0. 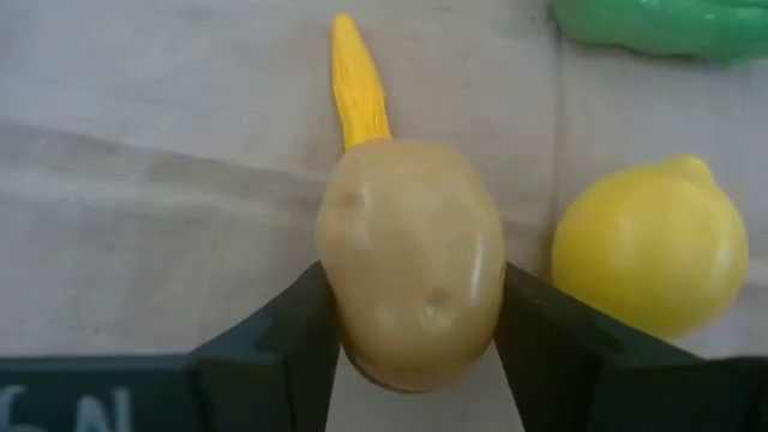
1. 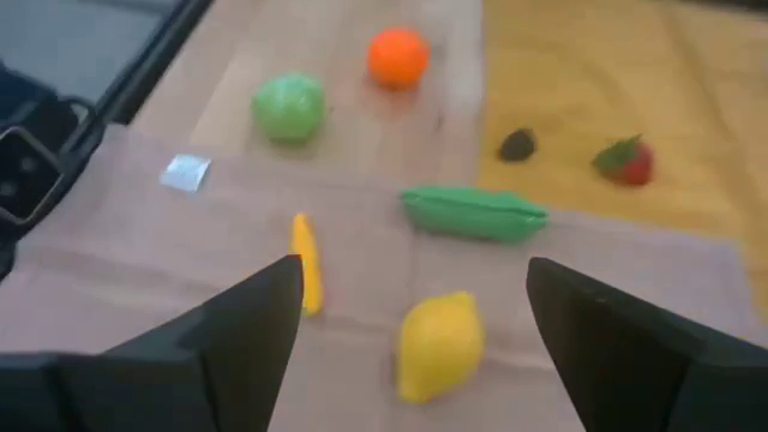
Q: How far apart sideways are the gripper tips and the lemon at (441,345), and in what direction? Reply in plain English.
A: For the fingers to line up with the lemon at (441,345), the hand should shift 0.019 m to the right.
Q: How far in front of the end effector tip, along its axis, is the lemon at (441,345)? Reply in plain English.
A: Along the tool axis, the lemon at (441,345) sits beyond the tool tip by 0.060 m.
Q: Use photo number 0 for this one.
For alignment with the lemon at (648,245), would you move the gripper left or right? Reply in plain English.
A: In the photo, the lemon at (648,245) is found to the right of the gripper.
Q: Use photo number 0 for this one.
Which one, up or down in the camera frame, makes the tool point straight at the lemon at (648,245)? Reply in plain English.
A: Aiming the end effector at the lemon at (648,245) requires, in the camera image, a move up.
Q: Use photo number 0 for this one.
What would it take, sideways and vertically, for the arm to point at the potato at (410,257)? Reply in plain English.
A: Lining the jaws up with the potato at (410,257) requires a translation of 0.004 m to the left and 0.019 m up.
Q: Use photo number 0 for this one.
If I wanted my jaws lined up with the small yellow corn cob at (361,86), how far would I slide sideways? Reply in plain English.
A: The lateral move that lines the hand up with the small yellow corn cob at (361,86) is 0.017 m to the left.
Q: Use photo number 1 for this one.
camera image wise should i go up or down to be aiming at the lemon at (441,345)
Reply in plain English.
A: In the camera picture, the jaws need to travel toward the lemon at (441,345) by going down.
